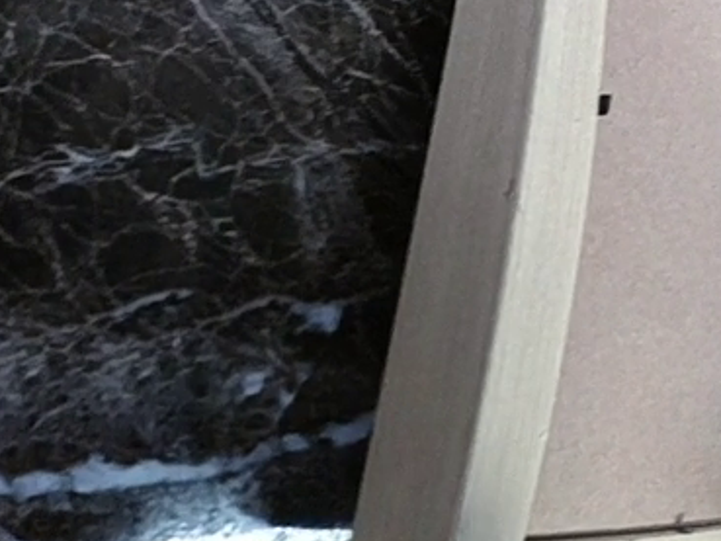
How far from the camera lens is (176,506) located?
0.113 m

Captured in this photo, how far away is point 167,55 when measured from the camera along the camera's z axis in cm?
10.9

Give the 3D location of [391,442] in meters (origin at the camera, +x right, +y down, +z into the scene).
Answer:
(0.005, 0.029, 0.110)

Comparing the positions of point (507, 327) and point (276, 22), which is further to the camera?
point (276, 22)

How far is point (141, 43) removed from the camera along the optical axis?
0.347 feet

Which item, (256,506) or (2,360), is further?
(256,506)

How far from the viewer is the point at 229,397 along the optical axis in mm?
119

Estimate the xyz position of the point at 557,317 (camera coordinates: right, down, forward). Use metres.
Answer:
(0.032, 0.007, 0.107)

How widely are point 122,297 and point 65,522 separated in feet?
0.131

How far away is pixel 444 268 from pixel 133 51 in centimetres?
6.4

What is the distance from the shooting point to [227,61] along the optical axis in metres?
0.115

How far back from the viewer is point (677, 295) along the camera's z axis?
16.3 centimetres

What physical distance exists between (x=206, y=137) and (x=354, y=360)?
0.175ft

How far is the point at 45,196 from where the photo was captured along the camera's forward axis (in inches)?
3.87

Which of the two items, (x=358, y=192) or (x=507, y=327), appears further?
(x=358, y=192)

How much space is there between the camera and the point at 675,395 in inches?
6.37

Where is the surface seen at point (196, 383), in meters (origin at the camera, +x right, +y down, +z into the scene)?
(-0.029, 0.020, 0.115)

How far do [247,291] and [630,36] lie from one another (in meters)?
0.114

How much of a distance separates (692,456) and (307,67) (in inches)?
5.67

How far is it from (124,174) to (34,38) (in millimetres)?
28

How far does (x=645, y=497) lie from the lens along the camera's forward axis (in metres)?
0.155
